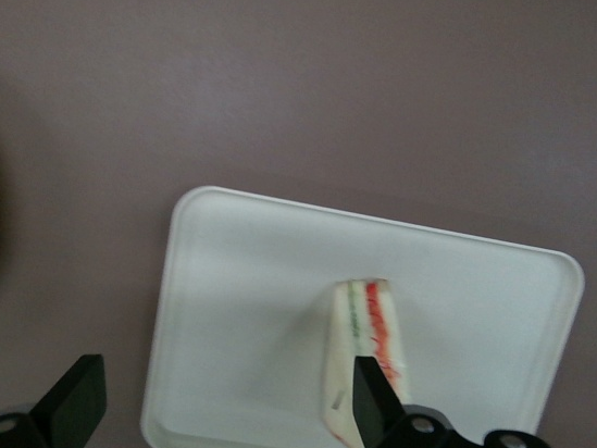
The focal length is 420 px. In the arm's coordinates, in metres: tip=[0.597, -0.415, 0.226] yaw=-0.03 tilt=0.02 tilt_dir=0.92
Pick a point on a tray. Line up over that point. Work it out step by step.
Tray: pixel (239, 319)
Where the gripper would land: (245, 248)
Offset right in the picture ≈ -0.007 m
Offset up in the picture ≈ -0.066 m
Picture right, in the arm's axes = (cos(yaw), sin(yaw)) = (cos(-0.03), sin(-0.03)) = (1.000, -0.030)
Picture up, in the arm's axes = (-sin(yaw), cos(yaw)) = (0.030, 1.000)
Move = offset right × picture right + offset up × picture up = -0.007 × (1.000, -0.030) + (-0.066) × (0.030, 1.000) = (-0.009, -0.066) m
New position = tip + move = (0.597, -0.415) + (-0.009, -0.066) = (0.588, -0.481) m
Distance to move = √((-0.009)² + (-0.066)²) = 0.067 m
Lined up to begin with (within 0.02 m)? 0.067 ≥ 0.02, so no
